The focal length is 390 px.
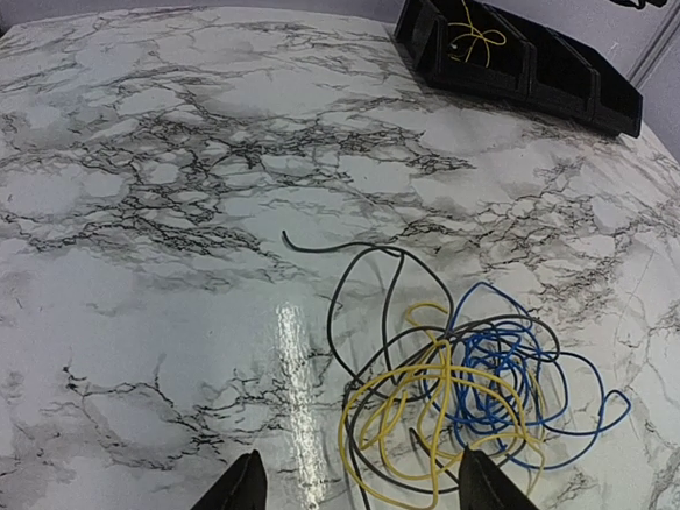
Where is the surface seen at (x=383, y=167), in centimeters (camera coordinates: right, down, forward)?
(3.4, -6.9, 30.1)

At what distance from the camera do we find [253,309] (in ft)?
0.689

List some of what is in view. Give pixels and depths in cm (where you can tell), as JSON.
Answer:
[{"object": "tray", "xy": [561, 69], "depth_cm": 44.9}, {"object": "black cable", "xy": [345, 273]}, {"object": "yellow cable", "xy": [383, 438]}]

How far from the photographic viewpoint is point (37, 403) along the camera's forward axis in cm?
15.1

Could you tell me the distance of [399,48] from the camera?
45.2 cm

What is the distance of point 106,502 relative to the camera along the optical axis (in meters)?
0.135

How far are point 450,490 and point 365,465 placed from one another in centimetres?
4.3

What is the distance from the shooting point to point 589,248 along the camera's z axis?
305mm

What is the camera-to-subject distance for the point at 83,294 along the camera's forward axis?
0.191m

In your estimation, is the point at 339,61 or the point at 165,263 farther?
the point at 339,61

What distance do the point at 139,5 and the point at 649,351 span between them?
70.4 centimetres

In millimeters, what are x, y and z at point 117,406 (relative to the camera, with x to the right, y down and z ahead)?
(-111, 73, 163)

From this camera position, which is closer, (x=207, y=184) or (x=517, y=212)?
(x=207, y=184)

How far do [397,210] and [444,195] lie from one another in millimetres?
48

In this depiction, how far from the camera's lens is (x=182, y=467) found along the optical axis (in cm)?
15.4

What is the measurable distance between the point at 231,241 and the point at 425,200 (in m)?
0.145

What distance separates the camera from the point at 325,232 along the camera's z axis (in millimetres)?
251

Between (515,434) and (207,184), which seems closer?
(515,434)
